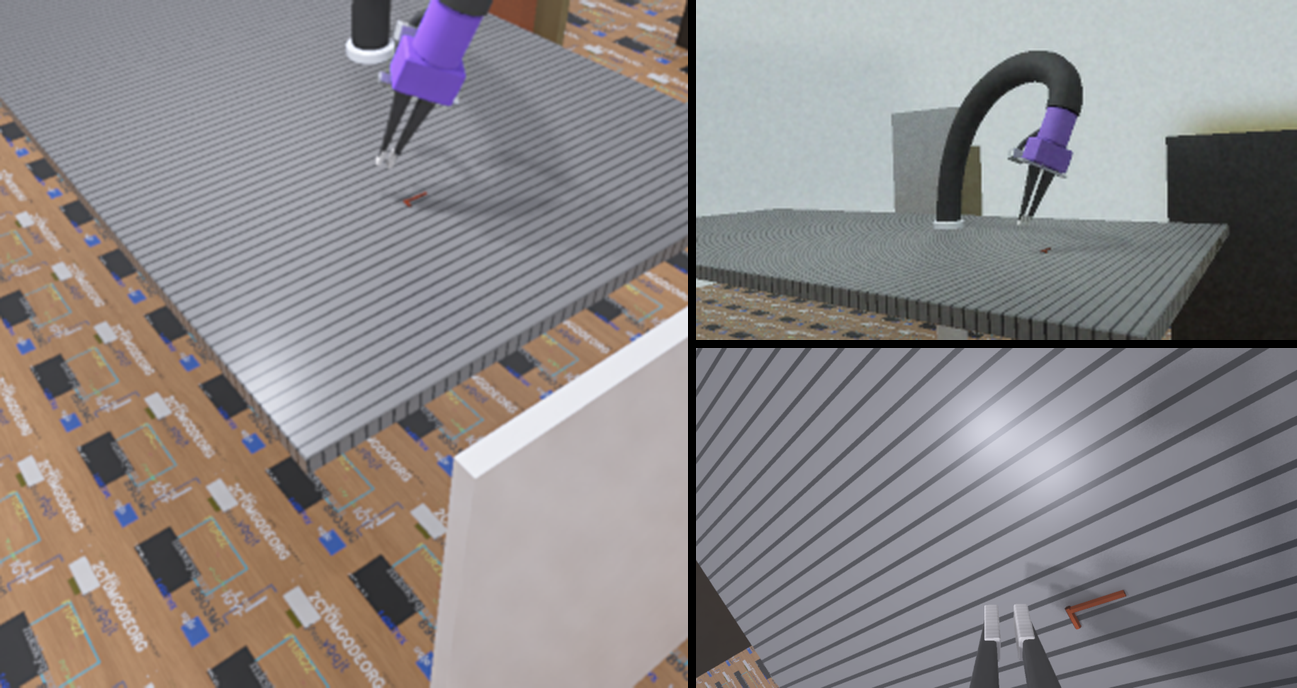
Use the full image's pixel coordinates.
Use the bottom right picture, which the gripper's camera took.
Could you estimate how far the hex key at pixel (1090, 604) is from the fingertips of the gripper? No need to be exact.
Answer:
7 centimetres
